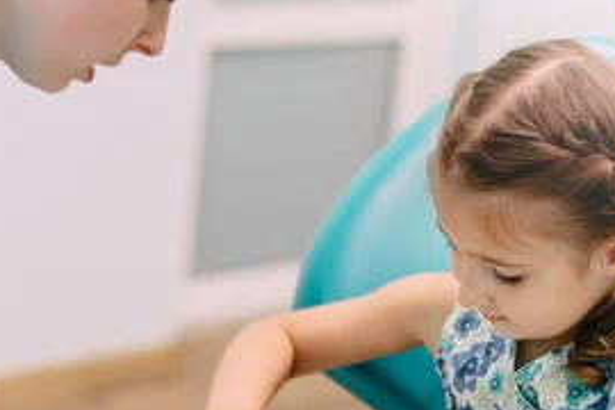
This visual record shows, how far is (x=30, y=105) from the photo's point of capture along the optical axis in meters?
2.56

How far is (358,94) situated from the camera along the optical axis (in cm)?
331

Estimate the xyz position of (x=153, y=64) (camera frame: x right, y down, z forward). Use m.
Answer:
(-0.26, -0.24, 2.69)

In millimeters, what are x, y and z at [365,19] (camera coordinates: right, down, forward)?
(117, -374, 3227)

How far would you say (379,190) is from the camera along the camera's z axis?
4.06 ft

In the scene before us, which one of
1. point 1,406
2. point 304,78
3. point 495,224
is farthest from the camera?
point 304,78

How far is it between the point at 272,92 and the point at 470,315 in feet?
6.71

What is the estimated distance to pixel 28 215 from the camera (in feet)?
8.69

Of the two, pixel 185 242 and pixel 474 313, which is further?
pixel 185 242

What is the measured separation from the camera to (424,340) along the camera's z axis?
1.16 meters

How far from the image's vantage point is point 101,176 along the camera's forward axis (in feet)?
8.94

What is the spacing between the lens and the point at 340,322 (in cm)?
117

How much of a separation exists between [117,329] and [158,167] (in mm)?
303

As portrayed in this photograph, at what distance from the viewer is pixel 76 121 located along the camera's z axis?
264 centimetres

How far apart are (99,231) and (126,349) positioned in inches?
9.7

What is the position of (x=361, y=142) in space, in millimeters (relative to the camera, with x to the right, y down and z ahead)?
(113, -132, 3367)

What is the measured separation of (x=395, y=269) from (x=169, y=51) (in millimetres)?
1568

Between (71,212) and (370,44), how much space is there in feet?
2.78

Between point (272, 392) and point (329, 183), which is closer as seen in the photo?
point (272, 392)

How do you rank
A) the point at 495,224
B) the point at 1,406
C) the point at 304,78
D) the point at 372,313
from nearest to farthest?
the point at 495,224 → the point at 372,313 → the point at 1,406 → the point at 304,78

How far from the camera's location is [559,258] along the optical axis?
98 cm

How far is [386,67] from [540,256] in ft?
7.82

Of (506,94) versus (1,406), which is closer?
(506,94)
